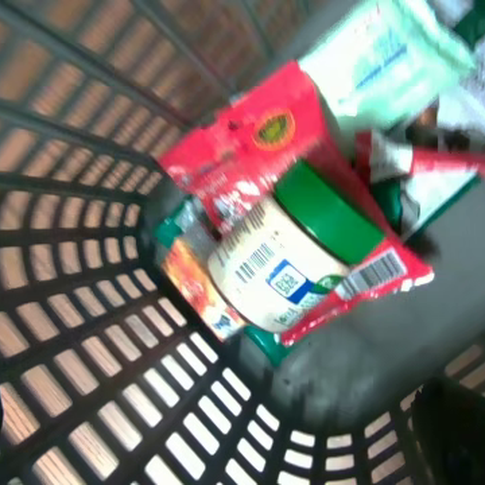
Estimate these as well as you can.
Input: Would the gripper still be short of the jar near (279,262) after advancing 5.4 centimeters in the direction it points? Return a boolean.
Output: true
Input: How far do I need to slide sideways to line up with the jar near (279,262)? No need to be exact. Reply in plain English.
Output: 4 centimeters to the right, approximately.
